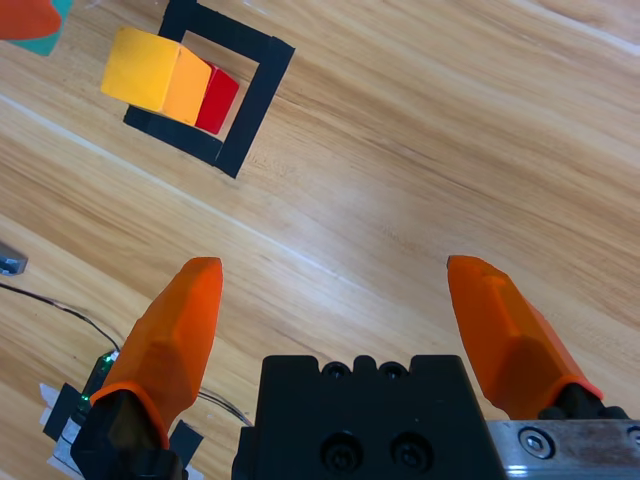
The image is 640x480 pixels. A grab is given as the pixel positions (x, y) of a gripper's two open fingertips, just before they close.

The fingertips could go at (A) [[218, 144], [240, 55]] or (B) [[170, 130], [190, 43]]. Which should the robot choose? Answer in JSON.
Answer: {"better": "B", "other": "misses"}

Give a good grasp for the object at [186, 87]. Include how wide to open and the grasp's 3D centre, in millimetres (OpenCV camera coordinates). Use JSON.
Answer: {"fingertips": [[123, 111], [211, 48]], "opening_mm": 70, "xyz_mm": [-95, -104, 241]}

